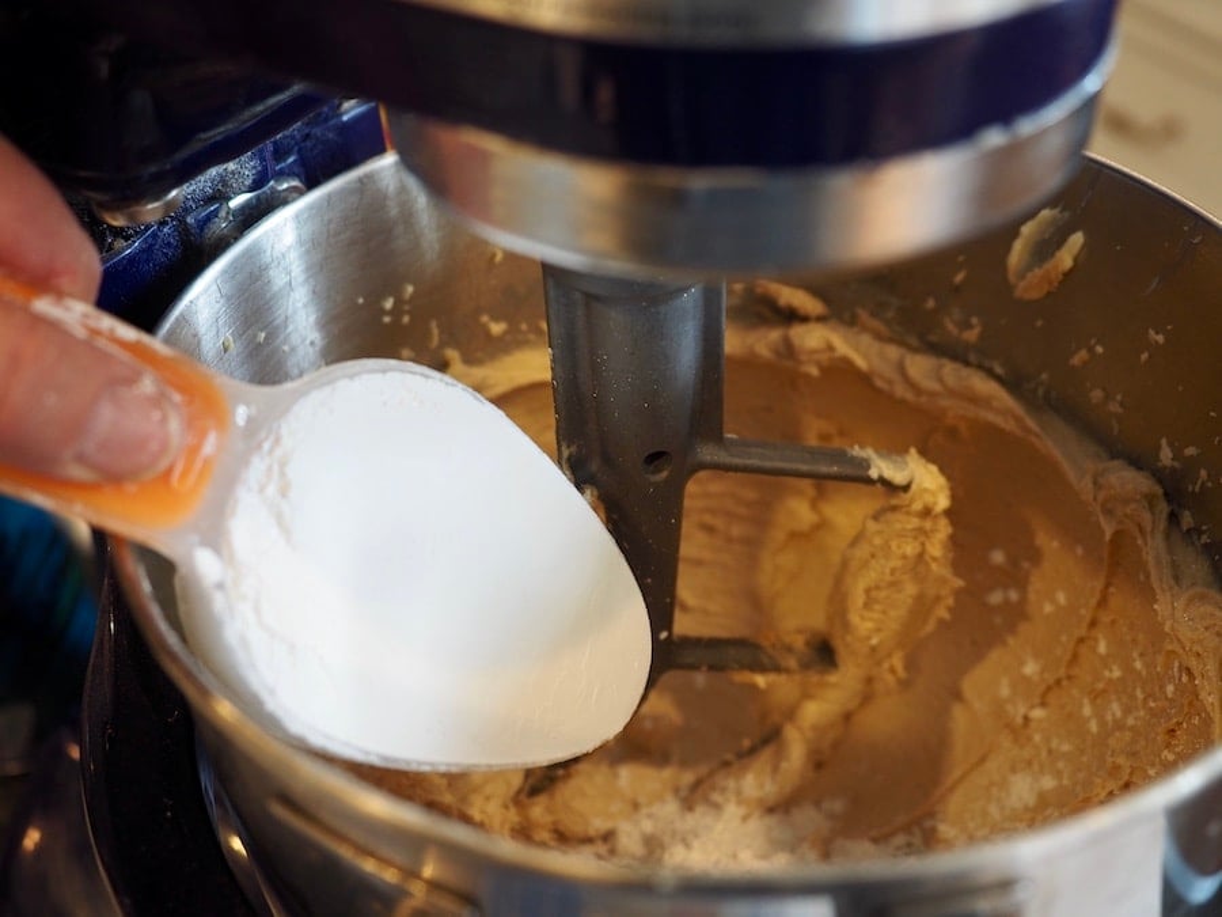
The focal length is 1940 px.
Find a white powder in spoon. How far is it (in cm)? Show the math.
Position in the image: (412, 583)
Edge pixels: (228, 510), (640, 677)
Apparent size = sqrt((640 - 228)**2 + (677 - 510)**2) = 445 px
True size ~ 5.8 cm
Distance from the camera = focal length * true size / apparent size = 1940 * 5.8 / 445 = 25.3 cm
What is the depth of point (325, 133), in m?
0.297
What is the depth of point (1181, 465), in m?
0.297
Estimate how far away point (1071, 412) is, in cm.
31.4
